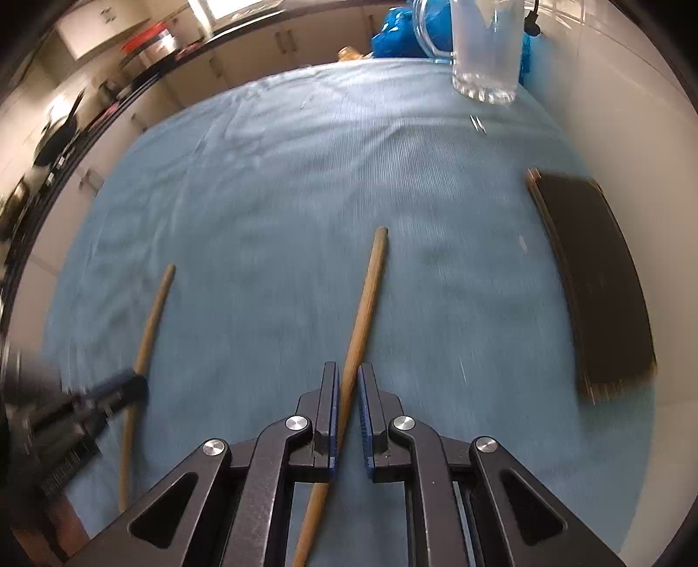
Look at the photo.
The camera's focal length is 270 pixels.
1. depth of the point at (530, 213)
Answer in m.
0.150
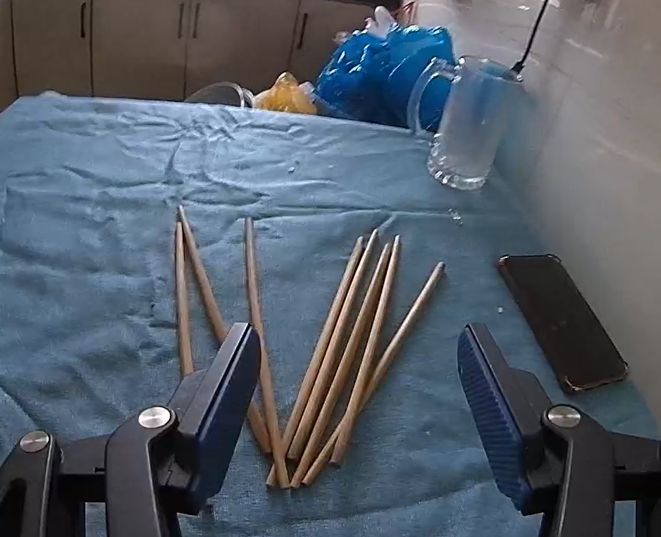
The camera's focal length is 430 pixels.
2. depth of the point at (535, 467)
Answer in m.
0.069
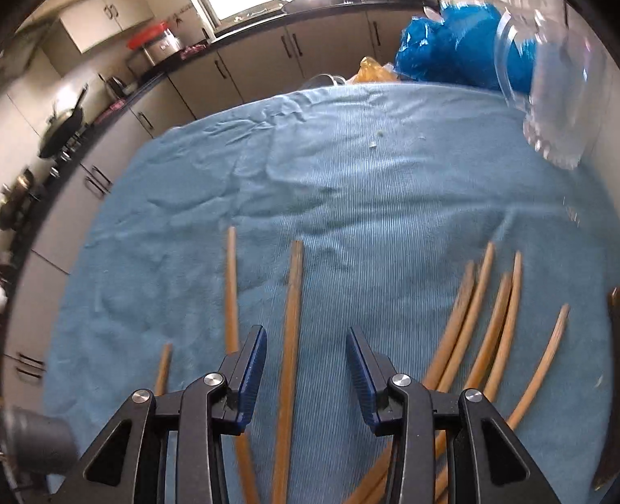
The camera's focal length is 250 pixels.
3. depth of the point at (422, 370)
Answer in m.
0.108
